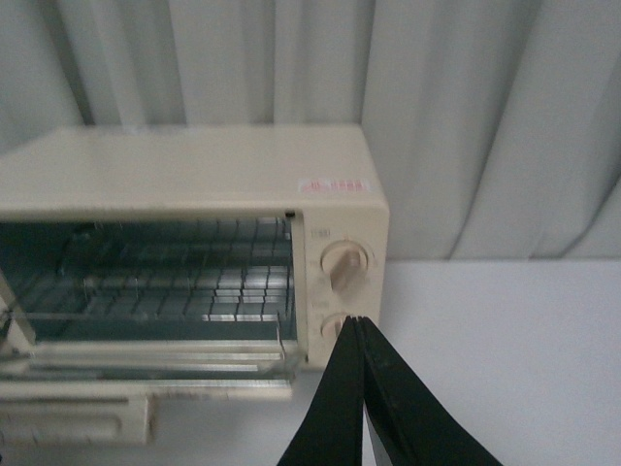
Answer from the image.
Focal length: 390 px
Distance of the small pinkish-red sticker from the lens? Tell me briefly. Maybe 11.6 inches.
